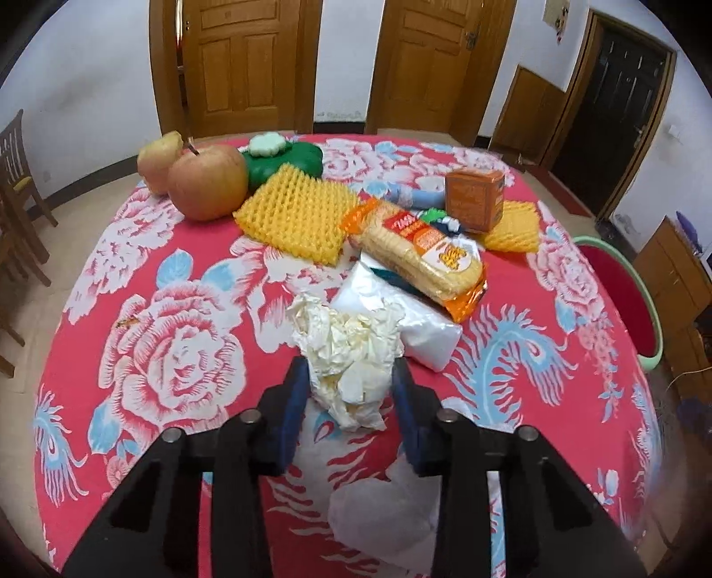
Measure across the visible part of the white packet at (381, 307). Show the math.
Actual span ≈ 7.0 cm
Edge pixels: (343, 283), (452, 352)
Span in the image = √((452 - 343)² + (352 - 283)²) = 129 px
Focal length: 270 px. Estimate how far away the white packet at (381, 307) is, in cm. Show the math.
Distance from the camera = focal length · actual span / span in the image = 270 · 7.0 / 129 = 14.7 cm
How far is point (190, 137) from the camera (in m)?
1.51
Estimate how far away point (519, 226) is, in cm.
21.8
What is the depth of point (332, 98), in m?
1.39
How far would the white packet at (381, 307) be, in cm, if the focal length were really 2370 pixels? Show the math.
Distance from the camera = focal length · actual span / span in the image = 2370 · 7.0 / 129 = 128.6 cm
